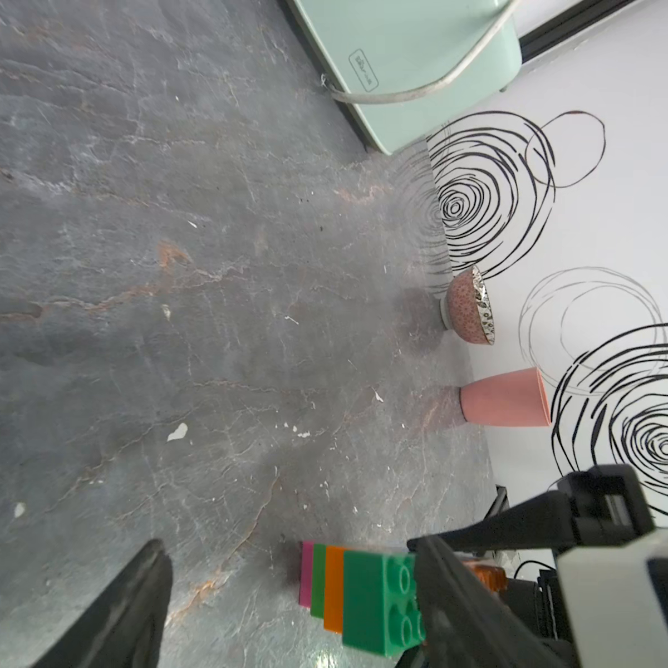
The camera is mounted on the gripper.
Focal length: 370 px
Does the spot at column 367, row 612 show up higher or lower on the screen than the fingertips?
Lower
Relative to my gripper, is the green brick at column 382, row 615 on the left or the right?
right
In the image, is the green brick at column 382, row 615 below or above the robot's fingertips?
Below
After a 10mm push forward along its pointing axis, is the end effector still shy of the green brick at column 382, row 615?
Yes
